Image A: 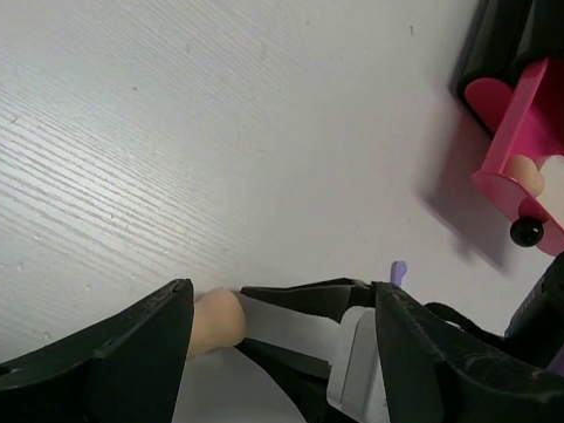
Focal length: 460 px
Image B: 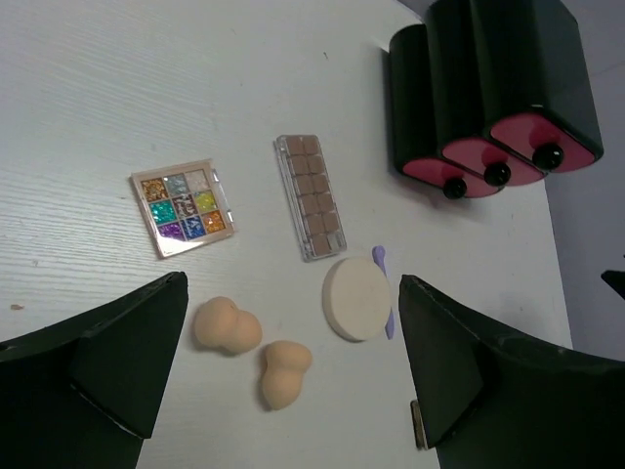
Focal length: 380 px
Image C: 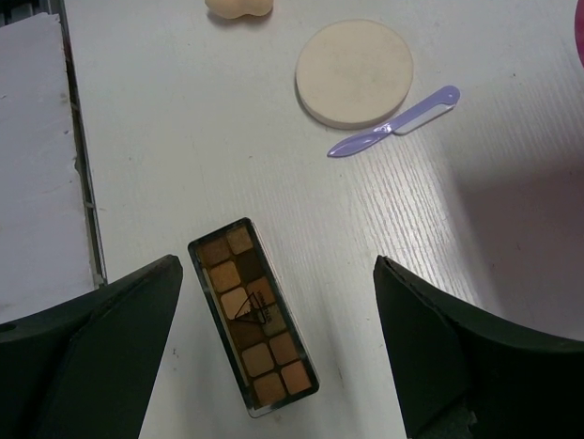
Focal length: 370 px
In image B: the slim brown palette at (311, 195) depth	393 millimetres.
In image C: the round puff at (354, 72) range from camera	279 millimetres.
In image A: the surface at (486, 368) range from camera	74 millimetres.
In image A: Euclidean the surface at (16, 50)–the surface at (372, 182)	290 millimetres.
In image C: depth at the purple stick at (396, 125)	274 millimetres.
